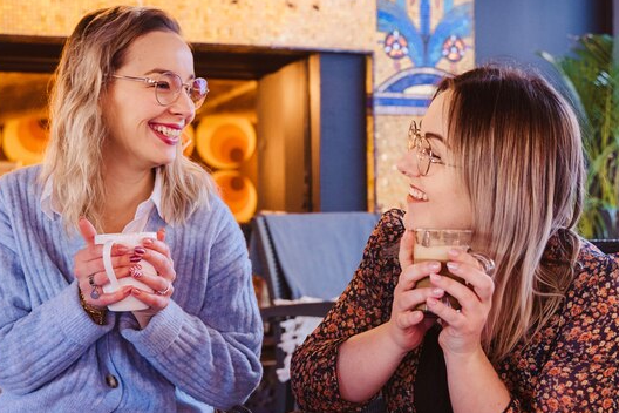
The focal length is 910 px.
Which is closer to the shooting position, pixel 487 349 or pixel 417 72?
pixel 487 349

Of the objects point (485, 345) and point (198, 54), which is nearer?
point (485, 345)

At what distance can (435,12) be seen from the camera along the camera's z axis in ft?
22.1

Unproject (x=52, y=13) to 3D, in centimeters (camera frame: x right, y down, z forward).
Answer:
(-160, -120, 570)

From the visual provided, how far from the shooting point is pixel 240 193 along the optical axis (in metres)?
6.70

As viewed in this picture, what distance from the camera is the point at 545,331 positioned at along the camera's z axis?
5.21ft

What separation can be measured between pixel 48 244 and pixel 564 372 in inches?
41.3

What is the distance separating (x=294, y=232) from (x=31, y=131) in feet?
8.84

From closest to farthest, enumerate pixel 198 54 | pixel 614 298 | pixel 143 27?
pixel 614 298 < pixel 143 27 < pixel 198 54

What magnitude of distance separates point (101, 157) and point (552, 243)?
945mm

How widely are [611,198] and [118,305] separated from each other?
5.88 meters

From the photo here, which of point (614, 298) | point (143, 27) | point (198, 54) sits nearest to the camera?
point (614, 298)

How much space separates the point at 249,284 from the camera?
2.00 m

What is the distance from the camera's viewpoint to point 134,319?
1808mm

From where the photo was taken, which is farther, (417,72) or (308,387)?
(417,72)

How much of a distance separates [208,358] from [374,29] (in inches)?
198

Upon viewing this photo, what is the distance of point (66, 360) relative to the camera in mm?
1743

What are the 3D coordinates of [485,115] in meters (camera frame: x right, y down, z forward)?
(0.31, -0.16, 1.60)

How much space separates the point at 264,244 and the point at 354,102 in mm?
2836

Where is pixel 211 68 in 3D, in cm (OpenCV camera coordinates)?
(-69, -98, 649)

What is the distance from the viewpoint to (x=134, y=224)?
1894 millimetres

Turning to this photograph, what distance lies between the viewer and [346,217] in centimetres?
438

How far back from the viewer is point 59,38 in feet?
18.8
